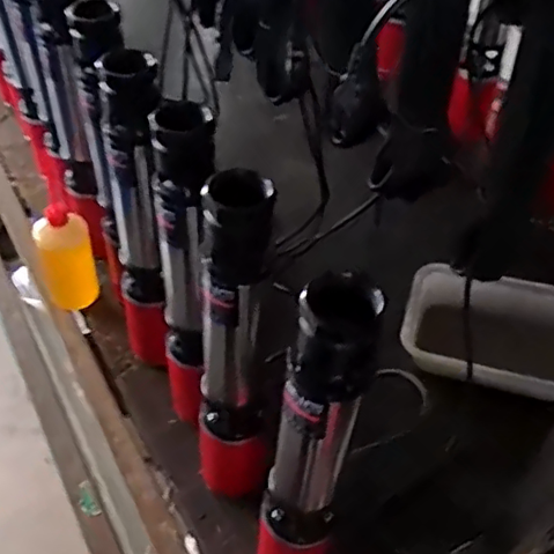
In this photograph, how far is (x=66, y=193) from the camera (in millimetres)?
1007

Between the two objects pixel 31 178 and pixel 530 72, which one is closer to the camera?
pixel 530 72

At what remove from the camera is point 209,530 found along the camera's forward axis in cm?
75.1

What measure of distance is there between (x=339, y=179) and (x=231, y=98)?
25.8 centimetres

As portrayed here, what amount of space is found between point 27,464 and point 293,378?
136.1 cm

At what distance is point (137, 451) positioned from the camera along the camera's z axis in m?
0.834

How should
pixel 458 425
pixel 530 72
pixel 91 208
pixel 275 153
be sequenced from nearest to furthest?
pixel 530 72
pixel 458 425
pixel 91 208
pixel 275 153

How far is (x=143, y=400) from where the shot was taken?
874mm

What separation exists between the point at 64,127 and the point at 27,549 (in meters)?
1.092

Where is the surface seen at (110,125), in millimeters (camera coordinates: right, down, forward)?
(-174, -157, 685)

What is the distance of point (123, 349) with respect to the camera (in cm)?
93.8

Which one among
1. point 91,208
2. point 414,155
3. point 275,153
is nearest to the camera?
point 414,155

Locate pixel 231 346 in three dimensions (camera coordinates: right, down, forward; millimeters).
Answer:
(-42, 65, 599)

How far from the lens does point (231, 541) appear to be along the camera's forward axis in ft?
2.433

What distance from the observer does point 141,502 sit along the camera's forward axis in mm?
784

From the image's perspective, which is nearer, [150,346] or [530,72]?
[530,72]

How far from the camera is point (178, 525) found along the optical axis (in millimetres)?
751

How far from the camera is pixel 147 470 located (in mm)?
812

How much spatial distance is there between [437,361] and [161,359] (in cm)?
37.5

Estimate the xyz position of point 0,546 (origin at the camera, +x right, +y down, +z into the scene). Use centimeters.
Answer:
(-66.9, 65.2, 148.9)

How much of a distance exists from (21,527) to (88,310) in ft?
2.692

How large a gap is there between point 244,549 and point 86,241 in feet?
1.573

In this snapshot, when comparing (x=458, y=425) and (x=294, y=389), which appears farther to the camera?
(x=458, y=425)
